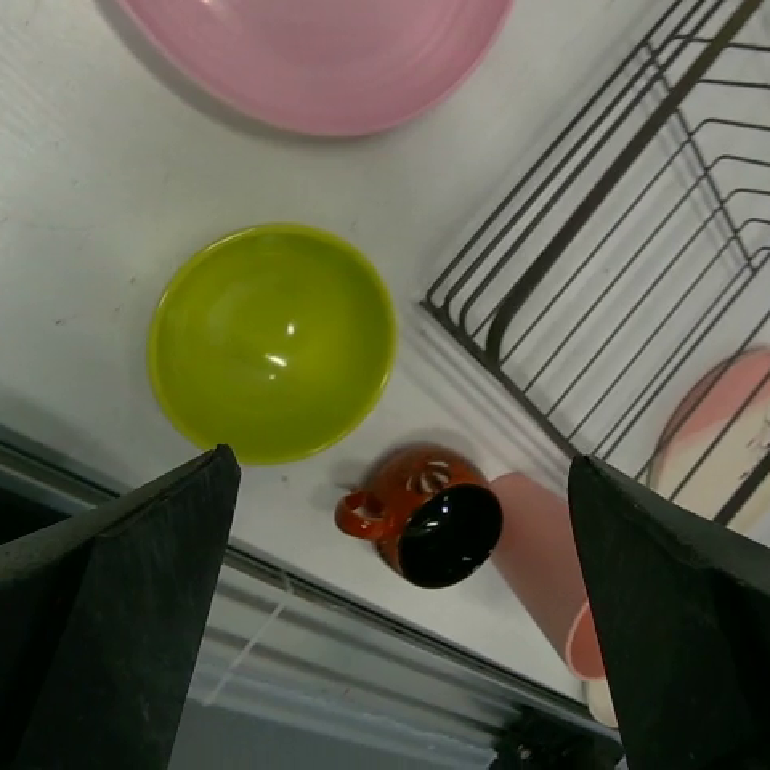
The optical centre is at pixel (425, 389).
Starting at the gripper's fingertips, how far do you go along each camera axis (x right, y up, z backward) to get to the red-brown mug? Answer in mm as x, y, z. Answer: [6, -48, -207]
